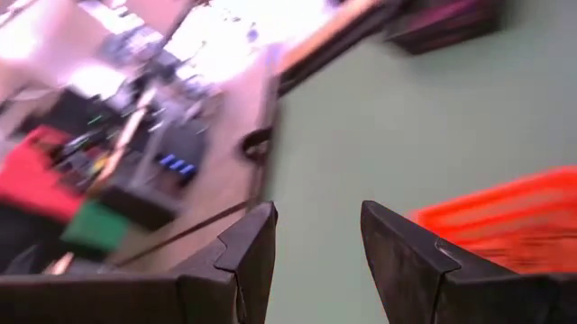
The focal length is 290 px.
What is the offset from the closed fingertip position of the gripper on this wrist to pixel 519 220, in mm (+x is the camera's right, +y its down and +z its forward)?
(153, 21, 97)

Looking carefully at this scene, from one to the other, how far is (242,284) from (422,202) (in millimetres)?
287

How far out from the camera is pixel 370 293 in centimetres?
30.2

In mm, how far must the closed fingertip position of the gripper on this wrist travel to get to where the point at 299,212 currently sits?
358

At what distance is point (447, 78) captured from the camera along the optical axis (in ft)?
1.193

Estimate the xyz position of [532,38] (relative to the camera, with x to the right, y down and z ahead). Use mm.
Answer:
(251, -131, 301)

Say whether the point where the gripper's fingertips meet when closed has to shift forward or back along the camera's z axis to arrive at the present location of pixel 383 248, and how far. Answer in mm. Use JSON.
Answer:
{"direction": "back", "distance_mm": 25}

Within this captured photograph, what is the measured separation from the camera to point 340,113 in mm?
518

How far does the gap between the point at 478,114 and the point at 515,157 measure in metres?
0.067

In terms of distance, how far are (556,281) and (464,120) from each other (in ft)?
1.072

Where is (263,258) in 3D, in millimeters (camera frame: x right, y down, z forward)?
(-8, 26, 82)

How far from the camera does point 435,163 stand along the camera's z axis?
0.318 m

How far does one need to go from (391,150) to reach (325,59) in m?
0.371

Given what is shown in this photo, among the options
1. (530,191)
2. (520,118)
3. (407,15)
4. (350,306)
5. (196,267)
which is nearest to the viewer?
(196,267)

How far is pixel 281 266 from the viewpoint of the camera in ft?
1.420

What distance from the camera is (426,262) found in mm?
63

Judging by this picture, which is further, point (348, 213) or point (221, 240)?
point (348, 213)

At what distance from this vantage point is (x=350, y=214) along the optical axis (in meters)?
0.378

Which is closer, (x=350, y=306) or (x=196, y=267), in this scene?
(x=196, y=267)

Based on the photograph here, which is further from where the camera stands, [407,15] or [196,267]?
[407,15]

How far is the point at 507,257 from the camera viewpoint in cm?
21.7

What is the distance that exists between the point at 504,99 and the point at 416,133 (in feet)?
0.314

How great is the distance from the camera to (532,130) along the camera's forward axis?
257mm

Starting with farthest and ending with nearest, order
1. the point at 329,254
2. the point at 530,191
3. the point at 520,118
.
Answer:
the point at 329,254, the point at 520,118, the point at 530,191

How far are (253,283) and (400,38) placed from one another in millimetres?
423

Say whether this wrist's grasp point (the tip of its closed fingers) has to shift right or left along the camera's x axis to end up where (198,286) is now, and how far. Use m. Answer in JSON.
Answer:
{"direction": "left", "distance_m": 0.023}

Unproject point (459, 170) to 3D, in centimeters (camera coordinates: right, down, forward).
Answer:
(16.9, 0.6, 29.2)
